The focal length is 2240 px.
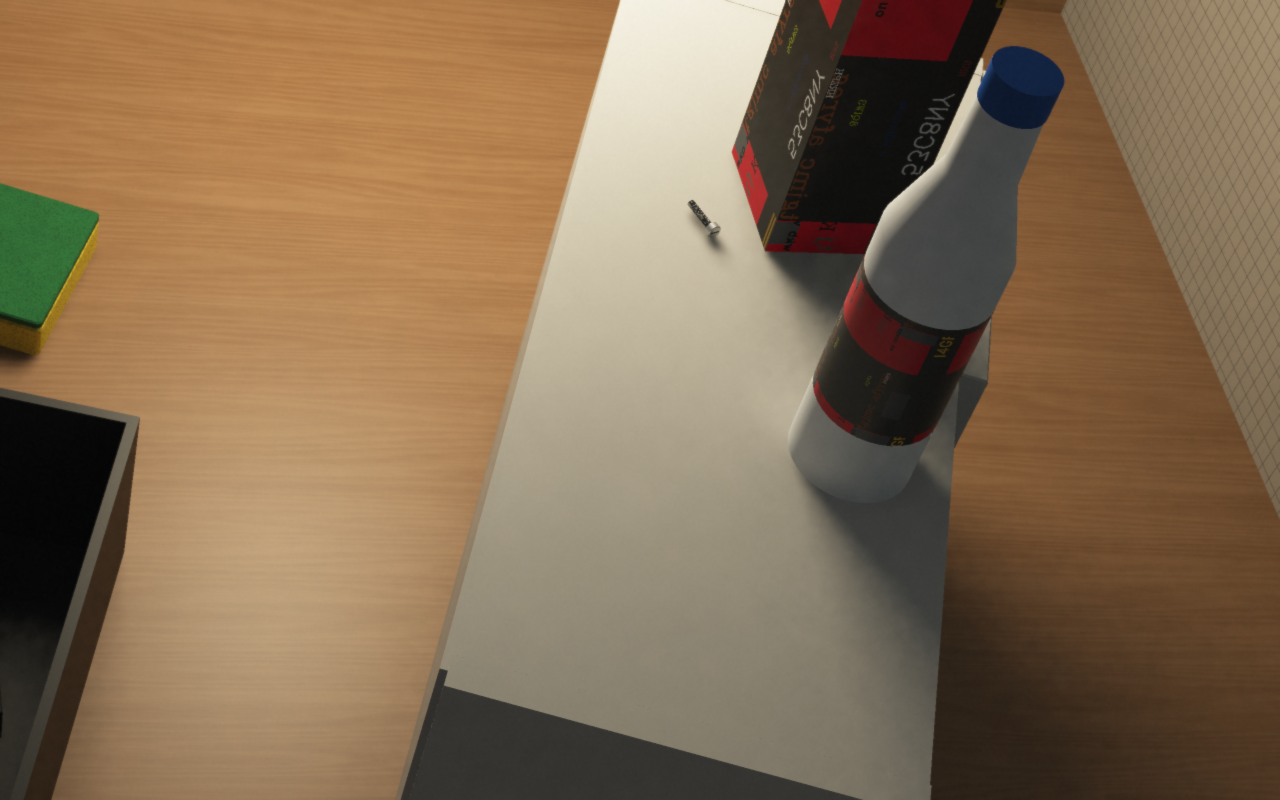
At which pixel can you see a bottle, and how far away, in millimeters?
(924, 293), 927 millimeters

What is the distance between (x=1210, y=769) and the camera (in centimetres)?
139.8

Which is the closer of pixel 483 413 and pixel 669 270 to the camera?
pixel 669 270

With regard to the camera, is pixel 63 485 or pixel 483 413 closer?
pixel 63 485

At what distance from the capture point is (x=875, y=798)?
2.991ft

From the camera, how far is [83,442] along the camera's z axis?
1236 mm

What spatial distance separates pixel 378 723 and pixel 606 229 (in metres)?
0.343

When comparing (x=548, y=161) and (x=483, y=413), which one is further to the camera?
(x=548, y=161)

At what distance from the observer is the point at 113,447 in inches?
48.71

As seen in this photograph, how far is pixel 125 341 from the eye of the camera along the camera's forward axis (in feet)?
4.665

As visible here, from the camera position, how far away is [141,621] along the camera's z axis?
1.282 m

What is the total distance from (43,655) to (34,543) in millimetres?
79

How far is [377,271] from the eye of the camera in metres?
1.518

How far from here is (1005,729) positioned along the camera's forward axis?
4.529 ft

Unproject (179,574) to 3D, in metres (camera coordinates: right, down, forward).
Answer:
(-0.269, 0.102, 1.311)

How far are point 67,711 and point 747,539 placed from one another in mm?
407

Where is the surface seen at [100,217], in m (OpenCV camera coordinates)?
(-0.358, -0.121, 1.490)

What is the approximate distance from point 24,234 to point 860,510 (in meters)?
0.652
